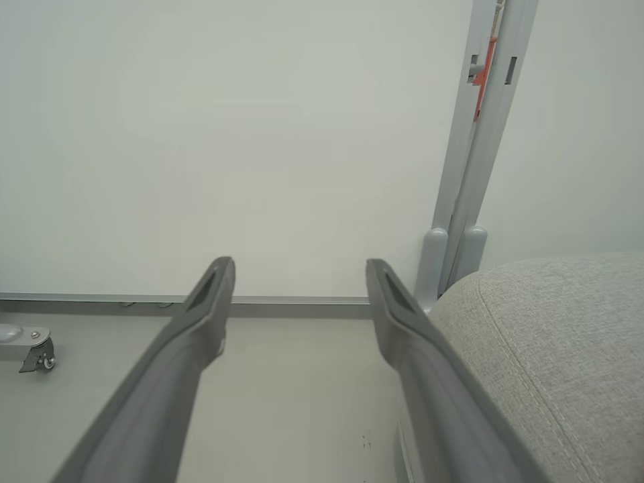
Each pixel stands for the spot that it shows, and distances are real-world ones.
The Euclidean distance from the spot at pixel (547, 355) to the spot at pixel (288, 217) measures 41.2 cm.
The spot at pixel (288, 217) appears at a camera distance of 57.1 cm.
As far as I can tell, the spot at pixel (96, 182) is 52.5 cm from the camera.
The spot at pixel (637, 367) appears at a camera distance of 21.4 cm.
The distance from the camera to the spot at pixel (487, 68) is 46.5 cm.
